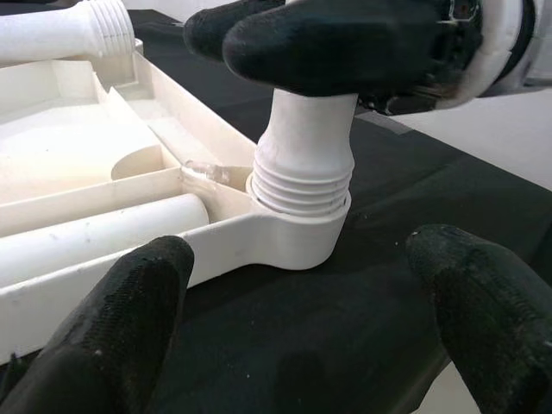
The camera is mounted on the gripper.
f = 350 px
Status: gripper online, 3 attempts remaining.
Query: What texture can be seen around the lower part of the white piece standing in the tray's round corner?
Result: It has raised horizontal rings running around it.
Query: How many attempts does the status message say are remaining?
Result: 3 attempts
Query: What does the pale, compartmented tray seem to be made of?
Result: White plastic
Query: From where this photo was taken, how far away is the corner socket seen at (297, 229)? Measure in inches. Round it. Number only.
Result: 7
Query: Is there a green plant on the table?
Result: No, there is no green plant on the table.
